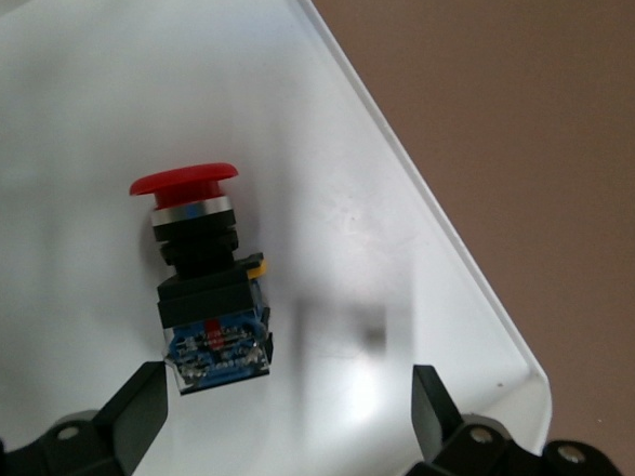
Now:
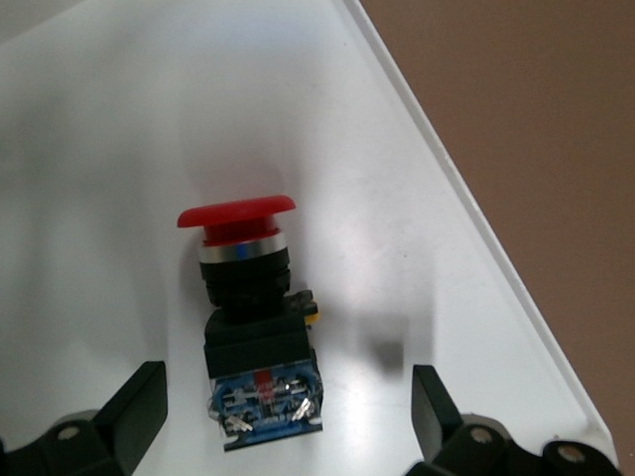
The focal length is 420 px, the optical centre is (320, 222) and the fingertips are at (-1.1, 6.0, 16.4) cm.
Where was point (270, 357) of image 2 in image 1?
[217, 308]
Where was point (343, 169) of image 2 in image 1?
[293, 142]
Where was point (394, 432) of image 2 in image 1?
[349, 383]
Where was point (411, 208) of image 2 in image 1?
[357, 175]
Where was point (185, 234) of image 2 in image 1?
[142, 204]
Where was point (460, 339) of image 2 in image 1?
[406, 294]
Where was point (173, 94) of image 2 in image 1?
[131, 75]
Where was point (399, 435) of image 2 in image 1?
[352, 384]
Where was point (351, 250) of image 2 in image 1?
[301, 215]
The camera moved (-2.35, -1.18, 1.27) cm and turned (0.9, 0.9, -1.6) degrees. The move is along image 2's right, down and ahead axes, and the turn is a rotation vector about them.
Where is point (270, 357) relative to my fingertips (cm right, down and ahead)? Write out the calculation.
Match in image 1: (217, 308)
Lens distortion: small
Without the rotation = (217, 308) rotated by (-0.9, -0.9, 1.6) degrees = (207, 312)
Disparity in x = 207 - 270 = -63 px
Pixels from centre = 207 - 320 = -113 px
Depth = (focal length * move right - pixels from centre * move ahead) / disparity = (420 * (-2.35) - (-113) * 1.27) / (-63) = (-987 - (-143.51)) / (-63) = -843.49 / (-63) = 13.4 cm
Right of the camera = (x - centre x) * depth / focal length = (270 - 320) * 13.4 / 420 = -1.6 cm
Down from the camera = (y - centre y) * depth / focal length = (357 - 222) * 13.4 / 420 = 4.3 cm
Offset = (right, down, depth) - fingertips = (-1.6, 4.3, 13.4) - (-1.1, 6.0, 16.4) = (-0.5, -1.7, -3.0) cm
Would closing now pinch that exact spot? no
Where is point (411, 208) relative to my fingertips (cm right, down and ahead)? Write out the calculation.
Match in image 1: (357, 175)
Lens distortion: small
Without the rotation = (357, 175) rotated by (-0.9, -0.9, 1.6) degrees = (352, 183)
Disparity in x = 352 - 411 = -59 px
Pixels from centre = 352 - 320 = 32 px
Depth = (focal length * move right - pixels from centre * move ahead) / disparity = (420 * (-2.35) - 32 * 1.27) / (-59) = (-987 - 40.64) / (-59) = -1027.64 / (-59) = 17.4 cm
Right of the camera = (x - centre x) * depth / focal length = (411 - 320) * 17.4 / 420 = 3.8 cm
Down from the camera = (y - centre y) * depth / focal length = (208 - 222) * 17.4 / 420 = -0.6 cm
Offset = (right, down, depth) - fingertips = (3.8, -0.6, 17.4) - (-1.1, 6.0, 16.4) = (4.9, -6.6, 1.0) cm
Would closing now pinch that exact spot? no
